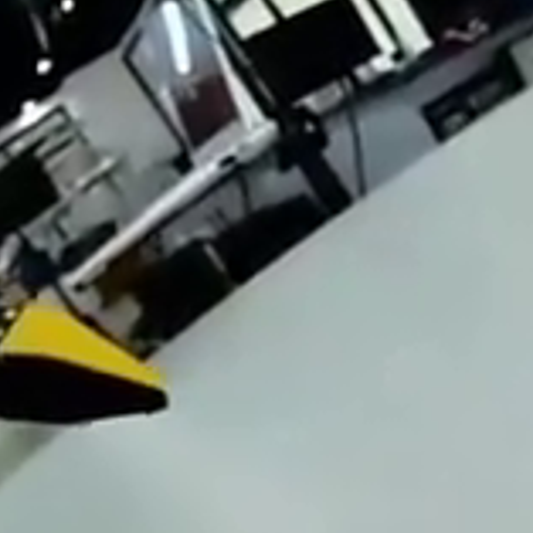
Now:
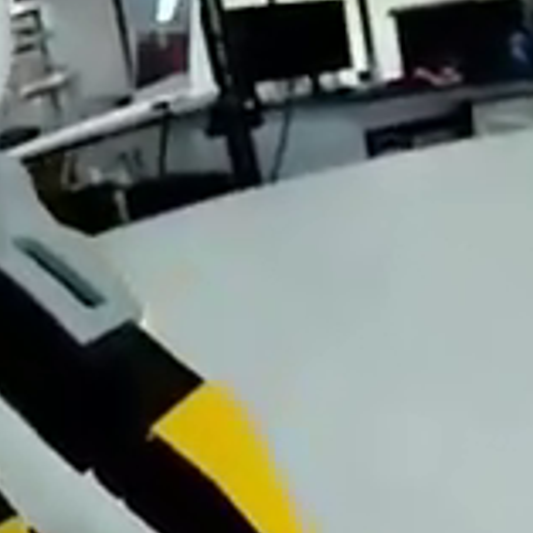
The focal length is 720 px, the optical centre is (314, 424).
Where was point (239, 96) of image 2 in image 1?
[296, 123]
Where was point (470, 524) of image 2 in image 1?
out of view
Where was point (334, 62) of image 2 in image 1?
[363, 54]
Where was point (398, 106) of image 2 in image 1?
[442, 74]
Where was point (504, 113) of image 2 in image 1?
out of view
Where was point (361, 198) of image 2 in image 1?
[456, 183]
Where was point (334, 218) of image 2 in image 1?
[439, 214]
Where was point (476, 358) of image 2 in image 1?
out of view
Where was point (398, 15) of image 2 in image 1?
out of view
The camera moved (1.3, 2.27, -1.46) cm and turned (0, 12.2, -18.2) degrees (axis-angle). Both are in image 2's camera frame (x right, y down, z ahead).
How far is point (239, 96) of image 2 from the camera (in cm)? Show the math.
In image 1: (296, 123)
Lens distortion: too large to triangulate
Depth: about 76.0 cm
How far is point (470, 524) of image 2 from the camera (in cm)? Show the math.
In image 1: out of view, so can't triangulate
Depth: about 19.5 cm
